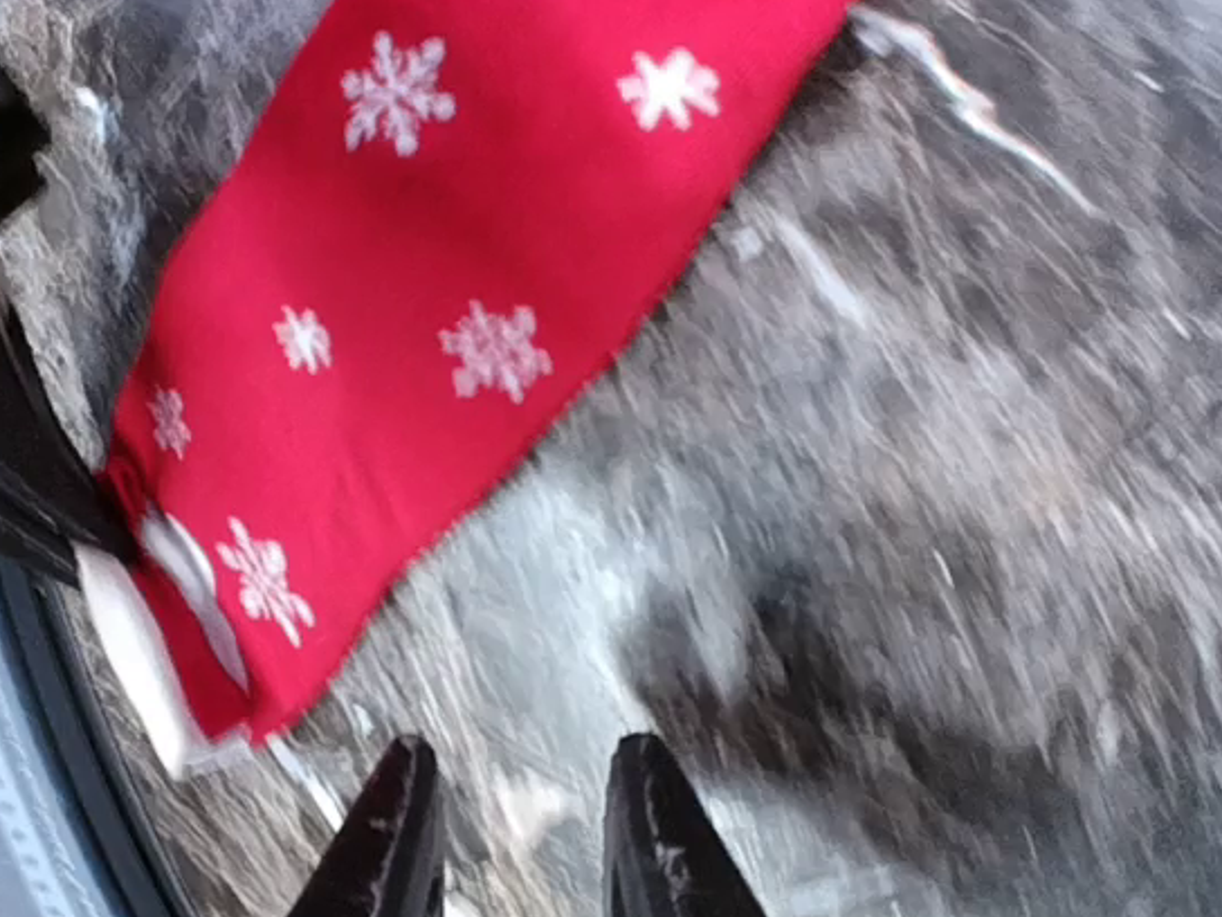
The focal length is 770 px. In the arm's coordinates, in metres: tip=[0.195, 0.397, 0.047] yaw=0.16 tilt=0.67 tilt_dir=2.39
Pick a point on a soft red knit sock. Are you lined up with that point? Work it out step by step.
Soft red knit sock: pixel (493, 158)
Where the gripper would land if lowered straight down: (635, 682)
Gap right in the picture ≈ -0.019 m
Gap up in the picture ≈ 0.078 m
Picture right, in the arm's axes = (cos(yaw), sin(yaw)) = (cos(0.16), sin(0.16)) = (0.987, 0.159)
Picture up, in the arm's axes = (-sin(yaw), cos(yaw)) = (-0.159, 0.987)
Move = gap right · picture right + gap up · picture up = -0.019 · (0.987, 0.159) + 0.078 · (-0.159, 0.987) = (-0.031, 0.074) m
New position = tip + move = (0.195, 0.397) + (-0.031, 0.074) = (0.164, 0.471) m
Length of the move = √((-0.031)² + 0.074²) = 0.080 m
Lined up (within 0.02 m)? 0.080 ≥ 0.02, so no
